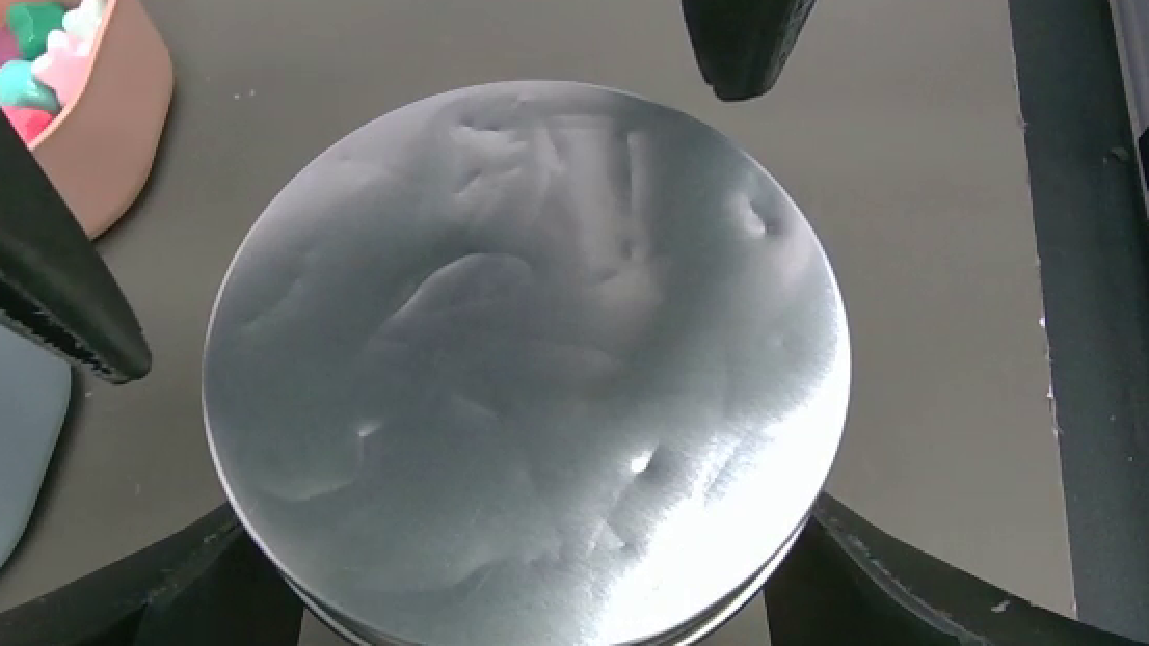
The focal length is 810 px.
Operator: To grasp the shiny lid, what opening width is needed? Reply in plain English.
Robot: Just about 80 mm.
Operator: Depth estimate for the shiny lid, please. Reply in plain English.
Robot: About 101 mm.
